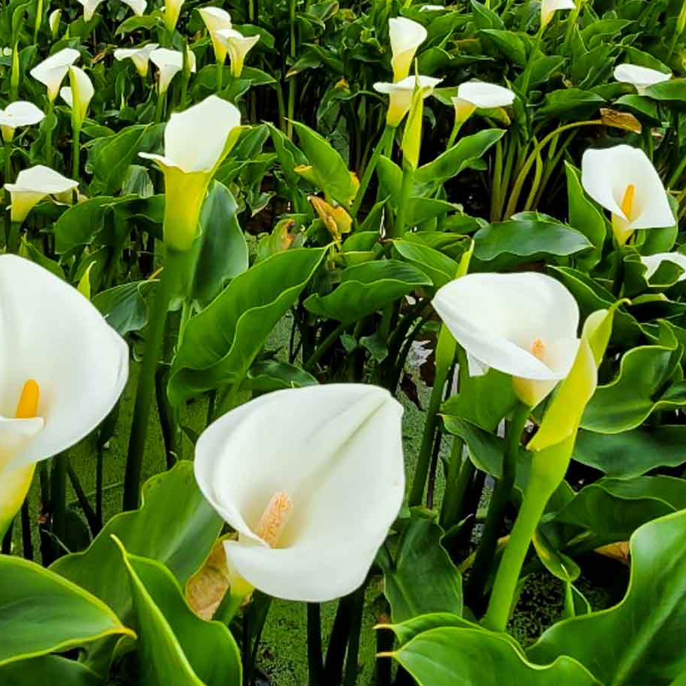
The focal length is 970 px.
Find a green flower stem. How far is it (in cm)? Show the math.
Position in the image: (150, 373)
Edges: (127, 509), (173, 251)
Size in the image = √((173 - 127)² + (509 - 251)²) = 262 px
Physical size ≈ 21.0 cm
Depth = focal length × physical size / size in the image = 970 × 21.0 / 262 = 77.7 cm
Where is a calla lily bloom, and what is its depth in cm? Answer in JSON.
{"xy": [8, 369], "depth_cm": 52.4}
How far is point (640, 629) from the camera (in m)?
0.550
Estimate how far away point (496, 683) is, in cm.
52.2
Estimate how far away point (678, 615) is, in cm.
54.9
